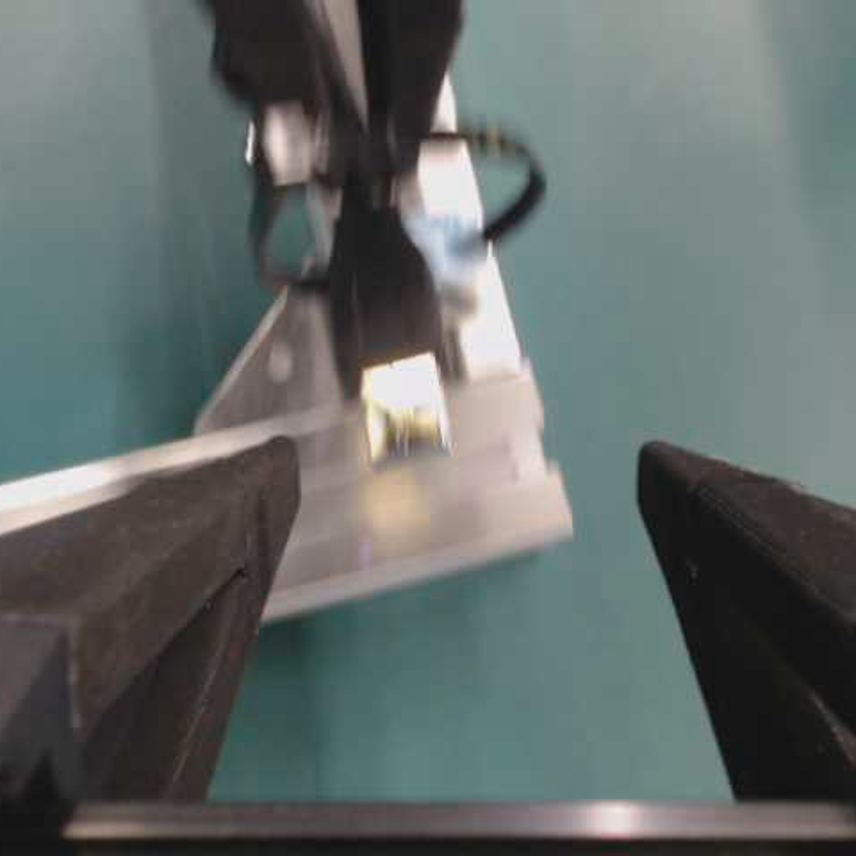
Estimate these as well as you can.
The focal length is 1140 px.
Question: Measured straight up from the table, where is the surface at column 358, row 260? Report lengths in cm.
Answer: 6.4

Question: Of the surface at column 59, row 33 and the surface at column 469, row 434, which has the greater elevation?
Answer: surface at column 469, row 434

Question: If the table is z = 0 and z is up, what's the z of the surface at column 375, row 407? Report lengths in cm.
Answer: 6.3

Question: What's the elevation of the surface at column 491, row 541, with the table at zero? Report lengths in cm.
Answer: 2.7

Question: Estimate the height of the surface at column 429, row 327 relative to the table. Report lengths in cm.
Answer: 6.5

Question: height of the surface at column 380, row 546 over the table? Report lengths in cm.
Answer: 2.5

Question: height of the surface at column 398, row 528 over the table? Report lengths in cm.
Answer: 2.6

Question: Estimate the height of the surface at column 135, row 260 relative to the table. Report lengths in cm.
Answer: 0.0

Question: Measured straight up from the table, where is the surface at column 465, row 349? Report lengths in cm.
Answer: 2.9

